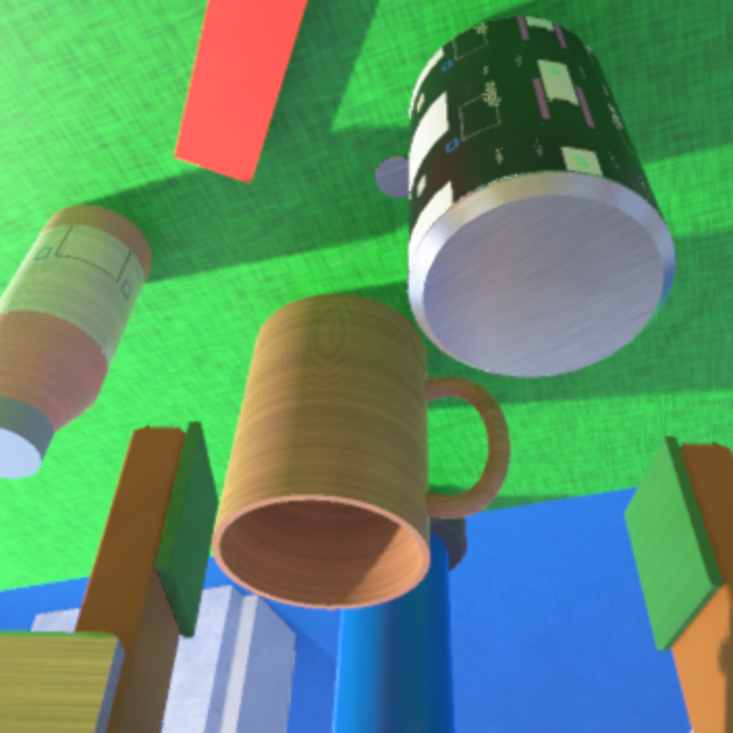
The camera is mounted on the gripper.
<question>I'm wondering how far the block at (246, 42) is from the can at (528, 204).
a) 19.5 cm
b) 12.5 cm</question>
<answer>b</answer>
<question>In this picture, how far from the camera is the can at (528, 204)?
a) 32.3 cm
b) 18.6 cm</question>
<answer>b</answer>
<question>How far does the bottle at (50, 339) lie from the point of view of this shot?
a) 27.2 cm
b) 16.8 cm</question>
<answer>a</answer>
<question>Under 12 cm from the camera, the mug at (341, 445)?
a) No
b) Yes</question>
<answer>a</answer>
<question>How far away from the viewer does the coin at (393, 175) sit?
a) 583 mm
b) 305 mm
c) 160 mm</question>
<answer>b</answer>
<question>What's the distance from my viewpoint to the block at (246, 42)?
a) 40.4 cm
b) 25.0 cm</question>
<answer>b</answer>
